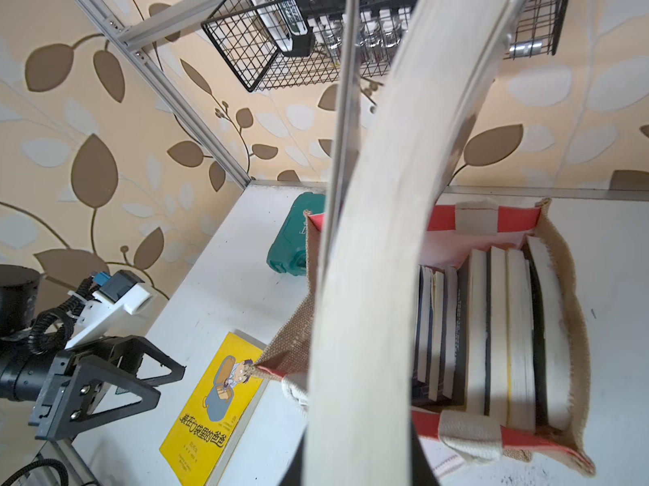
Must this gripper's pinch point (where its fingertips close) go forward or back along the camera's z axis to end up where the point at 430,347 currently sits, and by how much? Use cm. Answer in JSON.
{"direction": "forward", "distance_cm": 18.5}

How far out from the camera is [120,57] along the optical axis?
0.683 metres

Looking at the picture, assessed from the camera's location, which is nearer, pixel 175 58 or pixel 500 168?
pixel 500 168

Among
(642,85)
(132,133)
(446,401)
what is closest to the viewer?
(446,401)

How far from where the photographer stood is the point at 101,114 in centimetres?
67.3

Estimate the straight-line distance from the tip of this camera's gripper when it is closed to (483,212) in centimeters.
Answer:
21.9

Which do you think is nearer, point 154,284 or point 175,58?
point 175,58

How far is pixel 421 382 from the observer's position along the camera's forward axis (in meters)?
0.267

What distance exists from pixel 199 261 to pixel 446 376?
2.446ft

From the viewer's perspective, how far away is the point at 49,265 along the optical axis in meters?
0.644

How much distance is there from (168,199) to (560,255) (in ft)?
2.871

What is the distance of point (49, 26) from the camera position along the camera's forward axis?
1.948ft

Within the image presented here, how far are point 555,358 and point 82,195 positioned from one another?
0.871 meters

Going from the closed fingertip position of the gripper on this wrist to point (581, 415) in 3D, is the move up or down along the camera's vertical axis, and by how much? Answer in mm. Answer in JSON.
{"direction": "down", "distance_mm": 48}

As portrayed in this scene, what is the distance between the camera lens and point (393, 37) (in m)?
0.267

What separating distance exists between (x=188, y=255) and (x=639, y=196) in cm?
104.3

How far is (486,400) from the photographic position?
20.2 cm

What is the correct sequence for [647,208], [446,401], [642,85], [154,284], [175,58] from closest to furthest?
1. [446,401]
2. [642,85]
3. [647,208]
4. [175,58]
5. [154,284]

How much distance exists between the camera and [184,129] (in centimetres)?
81.8

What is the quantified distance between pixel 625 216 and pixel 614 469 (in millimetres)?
331

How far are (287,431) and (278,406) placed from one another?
0.139ft

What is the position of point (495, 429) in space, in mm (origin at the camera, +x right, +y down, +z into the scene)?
(115, 116, 172)

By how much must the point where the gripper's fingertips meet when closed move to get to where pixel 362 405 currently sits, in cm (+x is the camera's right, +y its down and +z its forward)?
(-0.4, -2.0, -4.4)

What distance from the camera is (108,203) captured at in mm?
708

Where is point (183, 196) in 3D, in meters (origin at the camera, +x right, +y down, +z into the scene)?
(-0.400, -0.129, 0.841)

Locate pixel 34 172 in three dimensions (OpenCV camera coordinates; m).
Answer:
(-0.570, -0.132, 0.609)

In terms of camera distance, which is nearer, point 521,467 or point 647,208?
point 521,467
